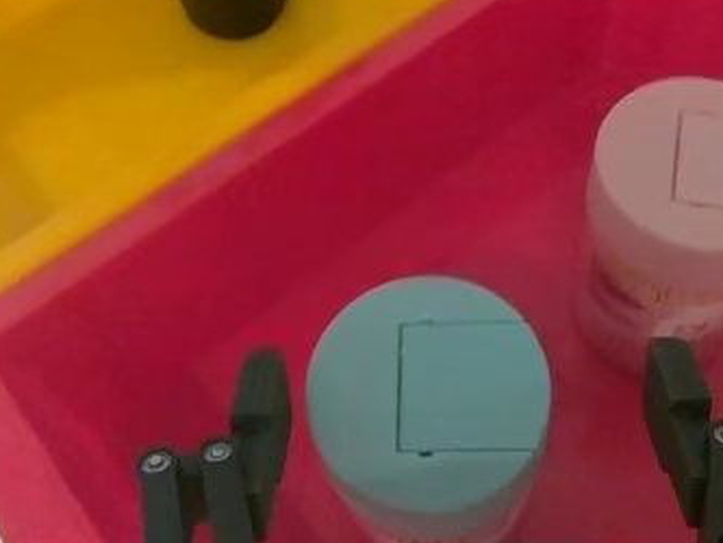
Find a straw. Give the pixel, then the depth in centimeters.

straw not found

Give me the depth of the teal-lidded round jar located at [430, 396]. I need it in centimeters. Round it. Leave out the unit.

17

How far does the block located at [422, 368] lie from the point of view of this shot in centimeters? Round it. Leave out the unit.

not visible

